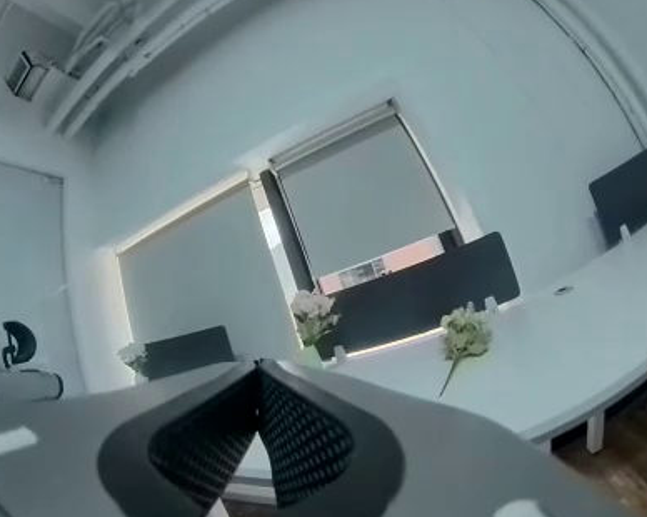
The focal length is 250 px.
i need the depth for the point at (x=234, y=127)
The range from the camera to the point at (x=234, y=127) is 111.9 cm.
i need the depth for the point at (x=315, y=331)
The range from the camera to the point at (x=315, y=331) is 76.5 cm.
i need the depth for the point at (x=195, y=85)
The range from the camera to the point at (x=195, y=85) is 120.2 cm.
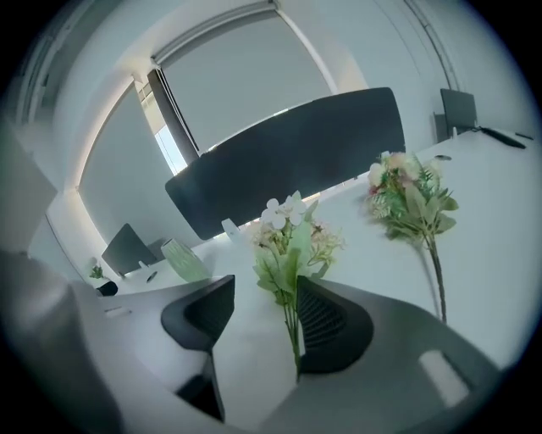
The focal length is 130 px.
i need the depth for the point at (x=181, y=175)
The range from the camera to the point at (x=181, y=175) is 32.1 cm.
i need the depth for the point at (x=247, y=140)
The range from the camera to the point at (x=247, y=140) is 28.6 cm.
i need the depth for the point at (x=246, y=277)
The range from the camera to the point at (x=246, y=277) is 22.1 cm.
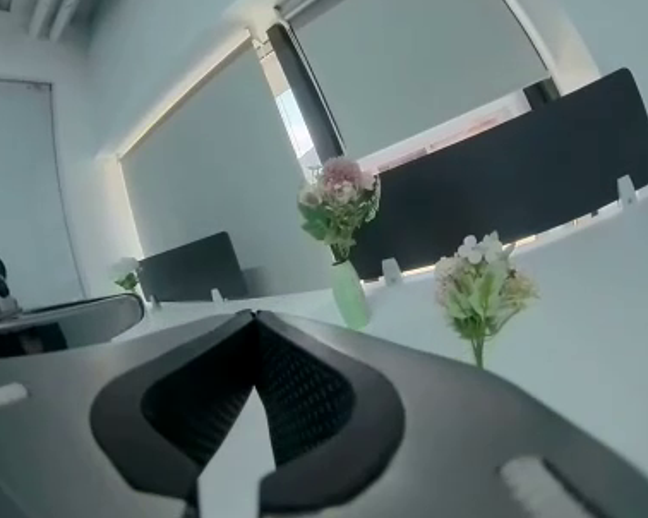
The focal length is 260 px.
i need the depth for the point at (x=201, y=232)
The range from the camera to the point at (x=201, y=232) is 111.5 cm.
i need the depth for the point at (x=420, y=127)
The range from the camera to the point at (x=420, y=127) is 71.4 cm.
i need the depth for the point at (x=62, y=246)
The range from the camera to the point at (x=62, y=246) is 100.8 cm.
